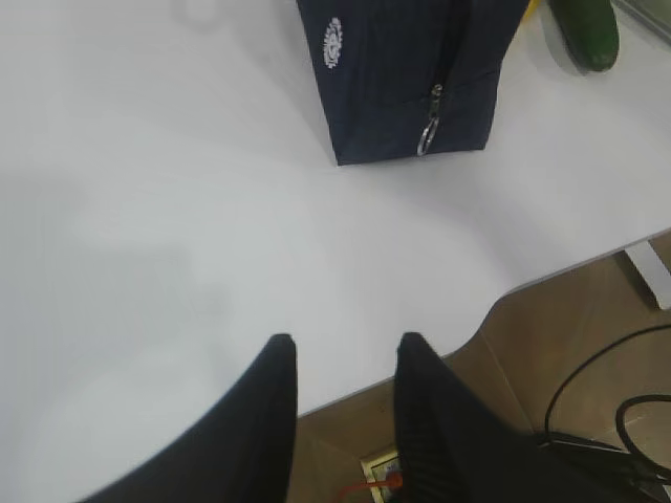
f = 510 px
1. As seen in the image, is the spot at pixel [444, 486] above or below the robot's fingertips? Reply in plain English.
In the image, the spot at pixel [444, 486] is below the robot's fingertips.
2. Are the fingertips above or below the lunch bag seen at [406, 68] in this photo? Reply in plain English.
The fingertips appear below the lunch bag seen at [406, 68] in the photo.
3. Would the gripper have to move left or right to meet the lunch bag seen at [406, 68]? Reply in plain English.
Should be right.
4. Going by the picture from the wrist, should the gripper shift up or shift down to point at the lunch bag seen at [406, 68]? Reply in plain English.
Head up to aim at the lunch bag seen at [406, 68].
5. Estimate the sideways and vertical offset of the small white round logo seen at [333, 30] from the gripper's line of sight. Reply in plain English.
Shift 0.6 cm left and 7.9 cm up.
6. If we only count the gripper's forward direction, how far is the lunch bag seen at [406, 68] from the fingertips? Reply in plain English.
Approx. 24.5 cm.
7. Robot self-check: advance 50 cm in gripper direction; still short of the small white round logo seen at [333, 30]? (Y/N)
N
